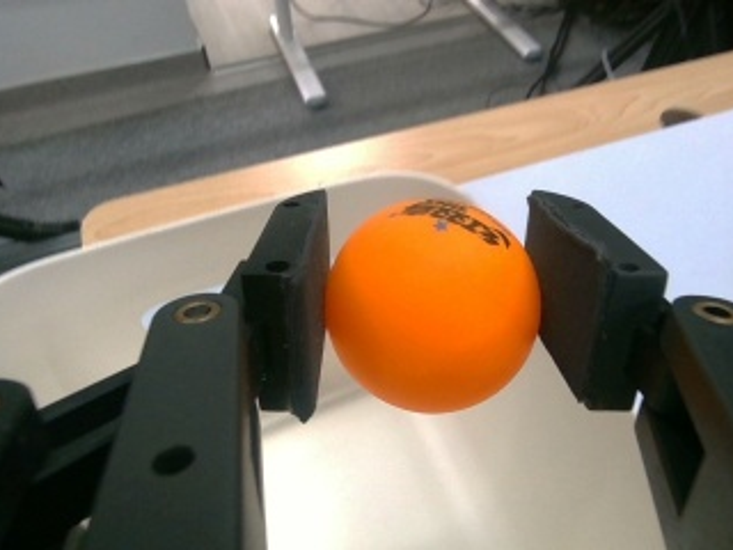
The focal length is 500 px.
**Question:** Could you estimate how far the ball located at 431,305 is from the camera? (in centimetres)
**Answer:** 9 centimetres

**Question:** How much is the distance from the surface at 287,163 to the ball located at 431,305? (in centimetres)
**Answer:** 37 centimetres

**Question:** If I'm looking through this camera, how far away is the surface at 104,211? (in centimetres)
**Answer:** 40 centimetres

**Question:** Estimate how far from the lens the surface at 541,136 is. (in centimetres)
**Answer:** 46 centimetres

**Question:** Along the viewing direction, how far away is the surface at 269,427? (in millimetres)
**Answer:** 280 millimetres

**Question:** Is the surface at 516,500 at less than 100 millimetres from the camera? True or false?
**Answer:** False

